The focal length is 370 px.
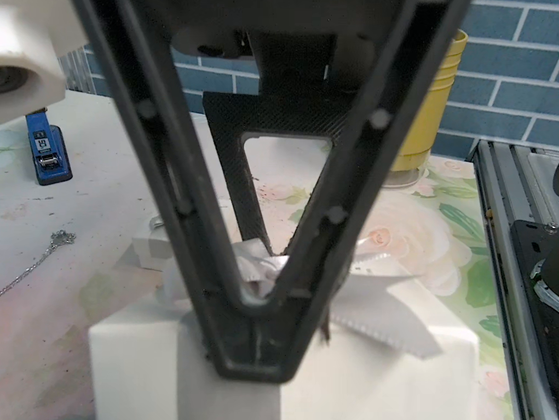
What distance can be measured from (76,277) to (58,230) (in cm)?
7.3

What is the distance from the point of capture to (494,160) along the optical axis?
1.715 feet

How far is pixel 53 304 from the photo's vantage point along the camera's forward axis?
0.298 m

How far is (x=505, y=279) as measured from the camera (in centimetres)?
34.7

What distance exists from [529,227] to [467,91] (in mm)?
236

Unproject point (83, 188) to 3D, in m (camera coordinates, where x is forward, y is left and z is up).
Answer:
(0.427, 0.224, 0.021)

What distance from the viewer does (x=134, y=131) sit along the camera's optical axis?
5.9cm

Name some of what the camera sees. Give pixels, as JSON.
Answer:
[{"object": "lid", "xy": [366, 386]}]

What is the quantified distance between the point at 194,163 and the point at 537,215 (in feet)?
1.565

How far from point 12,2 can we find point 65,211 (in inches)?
13.53

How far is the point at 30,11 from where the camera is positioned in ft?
0.317

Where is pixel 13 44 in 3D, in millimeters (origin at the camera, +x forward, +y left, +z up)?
(95, 66, 38)

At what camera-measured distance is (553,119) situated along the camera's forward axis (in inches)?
21.06

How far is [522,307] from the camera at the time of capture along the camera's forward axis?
31.2 cm

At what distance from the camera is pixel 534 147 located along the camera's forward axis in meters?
0.558

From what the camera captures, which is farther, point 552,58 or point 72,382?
point 552,58

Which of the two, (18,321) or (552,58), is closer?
(18,321)

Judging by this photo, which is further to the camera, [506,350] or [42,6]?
[506,350]
